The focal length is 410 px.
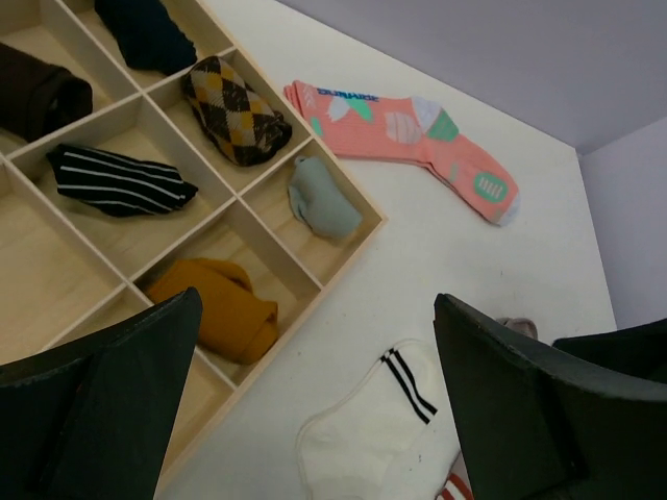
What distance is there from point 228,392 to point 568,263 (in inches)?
23.60

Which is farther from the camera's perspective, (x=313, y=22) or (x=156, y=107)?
(x=313, y=22)

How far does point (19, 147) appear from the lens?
298mm

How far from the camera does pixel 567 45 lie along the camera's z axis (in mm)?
560

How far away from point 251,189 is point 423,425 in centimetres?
29.9

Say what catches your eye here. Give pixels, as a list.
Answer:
- wooden tray (314,274)

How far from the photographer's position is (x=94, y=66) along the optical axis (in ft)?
1.083

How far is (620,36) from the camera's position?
0.546 m

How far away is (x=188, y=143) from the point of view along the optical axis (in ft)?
1.077

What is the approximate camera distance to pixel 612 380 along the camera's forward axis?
75 mm

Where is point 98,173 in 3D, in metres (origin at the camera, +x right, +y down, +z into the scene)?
(-0.170, -0.058, 0.295)

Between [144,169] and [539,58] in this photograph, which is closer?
[144,169]

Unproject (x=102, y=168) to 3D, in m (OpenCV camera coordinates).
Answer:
(-0.169, -0.062, 0.298)

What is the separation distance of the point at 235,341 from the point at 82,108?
0.691 feet

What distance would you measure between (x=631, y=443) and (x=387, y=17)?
1.869ft

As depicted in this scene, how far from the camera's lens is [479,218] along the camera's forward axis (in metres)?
0.576

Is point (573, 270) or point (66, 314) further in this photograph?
point (573, 270)

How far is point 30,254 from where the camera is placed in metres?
0.290
